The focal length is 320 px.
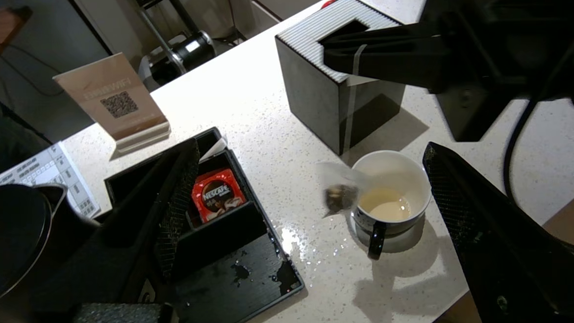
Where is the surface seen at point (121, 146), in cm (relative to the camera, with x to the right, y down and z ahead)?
(-29.4, -2.7, 56.2)

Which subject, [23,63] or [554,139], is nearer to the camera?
[554,139]

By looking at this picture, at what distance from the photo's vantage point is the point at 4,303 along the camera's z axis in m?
0.257

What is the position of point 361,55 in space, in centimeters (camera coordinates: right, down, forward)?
(4.6, -6.6, 19.9)

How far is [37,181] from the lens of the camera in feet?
1.790

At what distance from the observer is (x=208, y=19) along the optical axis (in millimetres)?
1670

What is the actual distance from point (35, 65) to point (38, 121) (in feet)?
0.977

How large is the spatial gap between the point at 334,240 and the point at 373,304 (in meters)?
0.091

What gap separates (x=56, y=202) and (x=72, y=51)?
1489mm

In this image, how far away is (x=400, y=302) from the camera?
376 mm

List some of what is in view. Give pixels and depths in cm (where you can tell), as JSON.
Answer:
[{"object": "black tray", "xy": [245, 286], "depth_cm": 40.5}, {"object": "tea bag", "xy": [339, 195]}]

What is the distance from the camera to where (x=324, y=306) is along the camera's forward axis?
1.267 feet

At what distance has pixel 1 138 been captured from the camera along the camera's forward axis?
693 mm

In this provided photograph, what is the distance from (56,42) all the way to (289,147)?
144.3 cm

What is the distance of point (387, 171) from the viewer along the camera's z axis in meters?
0.396

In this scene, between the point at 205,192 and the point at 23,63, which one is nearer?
the point at 205,192

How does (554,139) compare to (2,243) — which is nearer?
(2,243)

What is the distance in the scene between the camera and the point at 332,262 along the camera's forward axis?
41.2 centimetres
